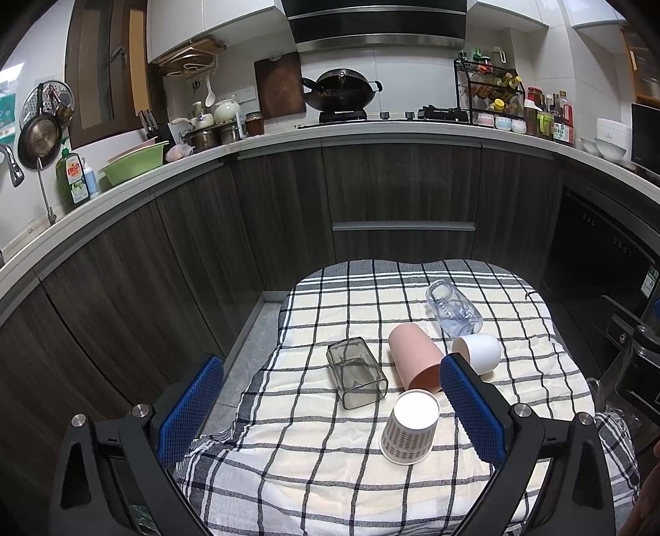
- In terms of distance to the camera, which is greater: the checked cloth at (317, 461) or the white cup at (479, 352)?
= white cup
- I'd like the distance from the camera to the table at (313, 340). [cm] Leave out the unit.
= 46.6
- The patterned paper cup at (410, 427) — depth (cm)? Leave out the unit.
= 21.6
